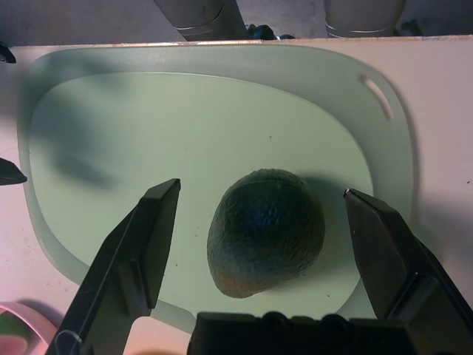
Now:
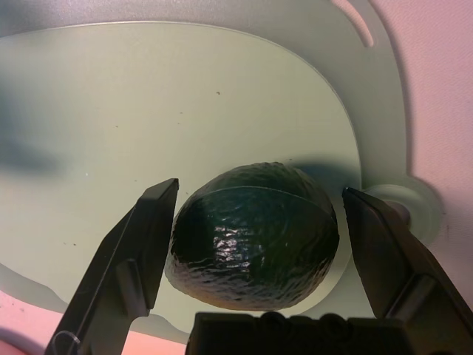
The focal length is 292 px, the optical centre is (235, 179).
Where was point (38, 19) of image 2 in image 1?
[128, 61]
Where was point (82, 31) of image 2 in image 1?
[160, 74]
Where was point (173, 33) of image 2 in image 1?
[231, 87]
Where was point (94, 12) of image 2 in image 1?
[172, 62]
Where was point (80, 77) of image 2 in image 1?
[151, 107]
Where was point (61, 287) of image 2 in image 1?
hidden
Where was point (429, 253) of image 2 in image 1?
on the gripper
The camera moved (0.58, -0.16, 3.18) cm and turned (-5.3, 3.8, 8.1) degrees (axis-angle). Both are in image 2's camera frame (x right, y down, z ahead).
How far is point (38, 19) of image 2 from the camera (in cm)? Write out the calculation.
In image 1: (128, 61)
Lens distortion: small
Corrected for the turn = (128, 61) rotated by (5.3, -3.8, -8.1) degrees = (82, 43)
Disparity in x = 82 - 38 = 44 px
Pixels from centre = 82 - 235 = -153 px
Depth = (focal length * move right - pixels from centre * move ahead) / disparity = (292 * 0.58 - (-153) * 3.18) / 44 = (169.36 - (-486.54)) / 44 = 655.9 / 44 = 14.9 cm
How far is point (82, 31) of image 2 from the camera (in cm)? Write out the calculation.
In image 1: (160, 74)
Lens distortion: small
Corrected for the turn = (160, 74) rotated by (5.3, -3.8, -8.1) degrees = (119, 54)
Disparity in x = 119 - 82 = 37 px
Pixels from centre = 119 - 235 = -116 px
Depth = (focal length * move right - pixels from centre * move ahead) / disparity = (292 * 0.58 - (-116) * 3.18) / 37 = (169.36 - (-368.88)) / 37 = 538.24 / 37 = 14.5 cm
